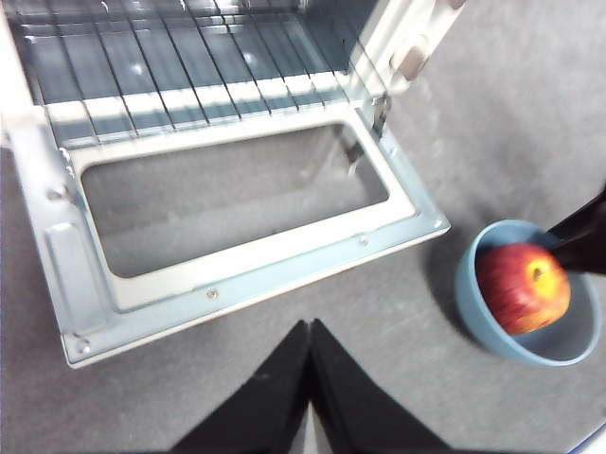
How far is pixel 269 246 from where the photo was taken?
0.304 meters

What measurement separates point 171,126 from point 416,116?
0.281 metres

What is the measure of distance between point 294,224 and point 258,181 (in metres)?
0.052

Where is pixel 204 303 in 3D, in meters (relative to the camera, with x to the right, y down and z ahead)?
(-0.066, 0.048, 0.271)

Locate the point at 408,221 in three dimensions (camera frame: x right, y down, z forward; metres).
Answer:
(0.082, -0.005, 0.357)

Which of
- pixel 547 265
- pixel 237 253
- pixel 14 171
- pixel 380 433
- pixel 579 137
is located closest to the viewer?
pixel 380 433

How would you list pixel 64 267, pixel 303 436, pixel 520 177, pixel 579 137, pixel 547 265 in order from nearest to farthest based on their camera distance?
pixel 303 436 < pixel 64 267 < pixel 547 265 < pixel 520 177 < pixel 579 137

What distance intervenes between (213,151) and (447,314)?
25.2cm

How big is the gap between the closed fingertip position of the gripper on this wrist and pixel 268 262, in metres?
0.178

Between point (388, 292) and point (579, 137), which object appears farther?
point (579, 137)

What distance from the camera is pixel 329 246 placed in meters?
0.320

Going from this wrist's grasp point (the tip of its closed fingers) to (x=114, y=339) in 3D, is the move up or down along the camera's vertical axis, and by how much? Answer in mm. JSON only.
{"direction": "down", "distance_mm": 34}

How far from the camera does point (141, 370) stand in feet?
0.924

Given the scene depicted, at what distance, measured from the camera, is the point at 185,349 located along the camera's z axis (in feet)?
0.972

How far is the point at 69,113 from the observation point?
294 mm

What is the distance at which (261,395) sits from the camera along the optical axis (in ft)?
0.268

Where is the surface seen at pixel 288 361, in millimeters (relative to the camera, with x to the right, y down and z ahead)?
(-5, 30, 95)

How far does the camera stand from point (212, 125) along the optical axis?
34.0 cm

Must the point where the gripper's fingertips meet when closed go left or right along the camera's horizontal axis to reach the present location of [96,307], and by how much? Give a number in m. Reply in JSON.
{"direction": "left", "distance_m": 0.123}

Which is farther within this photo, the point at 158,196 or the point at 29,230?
the point at 158,196

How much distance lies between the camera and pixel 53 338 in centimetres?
27.4

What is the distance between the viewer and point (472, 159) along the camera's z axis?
0.487 m

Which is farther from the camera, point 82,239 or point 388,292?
point 388,292

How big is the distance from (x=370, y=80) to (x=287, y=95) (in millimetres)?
90

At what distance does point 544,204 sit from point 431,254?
0.182 meters

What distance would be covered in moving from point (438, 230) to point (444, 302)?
0.226 feet

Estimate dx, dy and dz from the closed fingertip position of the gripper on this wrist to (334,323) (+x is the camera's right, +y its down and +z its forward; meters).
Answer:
(0.018, 0.047, 0.217)
